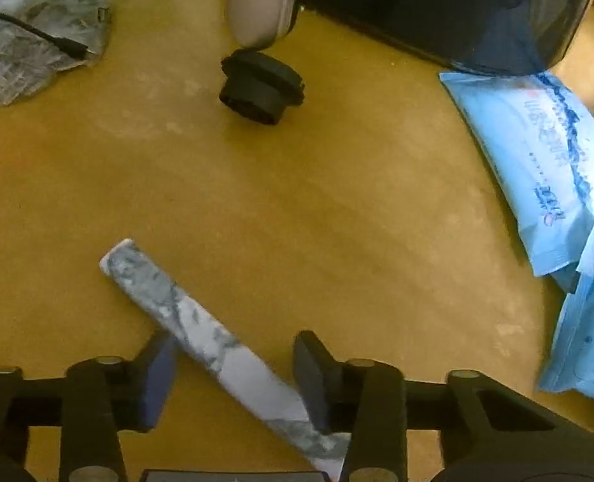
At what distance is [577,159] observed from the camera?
0.657 feet

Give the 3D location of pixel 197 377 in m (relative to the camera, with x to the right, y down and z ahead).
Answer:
(-0.034, 0.049, 0.162)

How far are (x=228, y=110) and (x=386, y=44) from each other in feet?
0.34

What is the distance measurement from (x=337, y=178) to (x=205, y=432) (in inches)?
4.67

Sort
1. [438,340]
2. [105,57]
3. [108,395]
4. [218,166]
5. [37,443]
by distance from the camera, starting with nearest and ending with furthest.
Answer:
[108,395], [37,443], [438,340], [218,166], [105,57]

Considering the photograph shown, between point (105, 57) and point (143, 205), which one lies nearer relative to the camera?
point (143, 205)

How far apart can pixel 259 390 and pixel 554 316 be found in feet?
0.43

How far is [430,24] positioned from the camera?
22.7cm

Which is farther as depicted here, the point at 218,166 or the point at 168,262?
the point at 218,166

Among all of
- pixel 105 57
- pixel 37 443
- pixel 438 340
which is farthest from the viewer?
pixel 105 57

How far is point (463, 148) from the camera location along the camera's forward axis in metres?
0.22

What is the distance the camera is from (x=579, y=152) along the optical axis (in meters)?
0.20

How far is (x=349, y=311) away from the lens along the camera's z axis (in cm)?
17.9

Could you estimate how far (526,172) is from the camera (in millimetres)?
200

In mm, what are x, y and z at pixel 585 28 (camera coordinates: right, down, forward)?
(236, -164, 302)

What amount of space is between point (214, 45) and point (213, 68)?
19mm

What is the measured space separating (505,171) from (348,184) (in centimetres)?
7.5

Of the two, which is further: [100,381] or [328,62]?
[328,62]

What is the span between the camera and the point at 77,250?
0.18 m

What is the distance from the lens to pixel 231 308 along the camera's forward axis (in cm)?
17.6

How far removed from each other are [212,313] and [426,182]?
0.11m

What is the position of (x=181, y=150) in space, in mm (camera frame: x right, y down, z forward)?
(-51, -41, 207)

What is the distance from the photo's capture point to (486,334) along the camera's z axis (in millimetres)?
180
